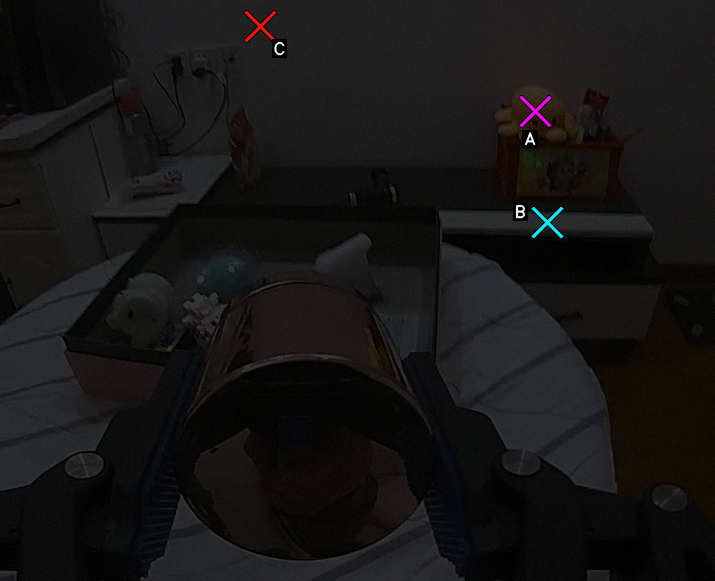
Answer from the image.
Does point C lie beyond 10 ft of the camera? nope
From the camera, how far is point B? 4.0 ft
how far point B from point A 0.9 ft
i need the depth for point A 4.0 ft
